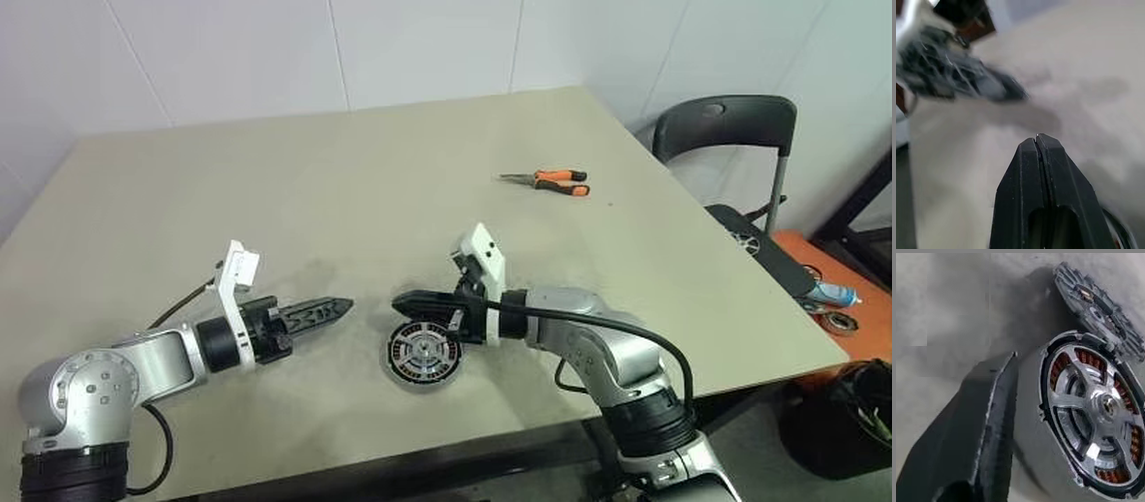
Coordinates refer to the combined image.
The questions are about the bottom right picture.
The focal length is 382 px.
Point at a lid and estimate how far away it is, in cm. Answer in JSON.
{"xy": [1098, 310], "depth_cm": 24.8}
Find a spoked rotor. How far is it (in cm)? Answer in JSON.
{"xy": [1097, 410], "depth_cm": 17.4}
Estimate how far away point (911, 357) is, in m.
0.149
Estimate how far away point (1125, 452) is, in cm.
17.1
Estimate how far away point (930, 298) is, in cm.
17.2
